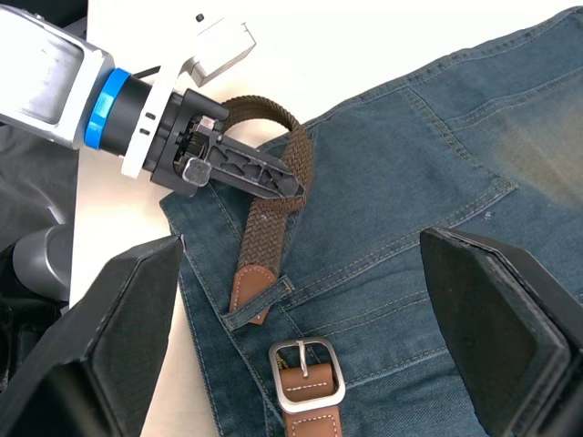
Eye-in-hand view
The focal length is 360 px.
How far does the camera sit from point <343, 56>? Point <343, 56> sits about 35.4 centimeters away.
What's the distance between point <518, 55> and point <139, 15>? Somewhere around 40.2 centimeters.
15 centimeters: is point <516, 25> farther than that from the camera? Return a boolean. True
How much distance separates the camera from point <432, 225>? Maybe 26.3 centimeters.
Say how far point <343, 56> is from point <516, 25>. 16.9 centimeters
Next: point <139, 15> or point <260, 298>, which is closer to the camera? It looks like point <260, 298> is nearer.
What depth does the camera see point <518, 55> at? Around 32.7 centimeters.
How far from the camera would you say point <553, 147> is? 28.4 centimeters from the camera.
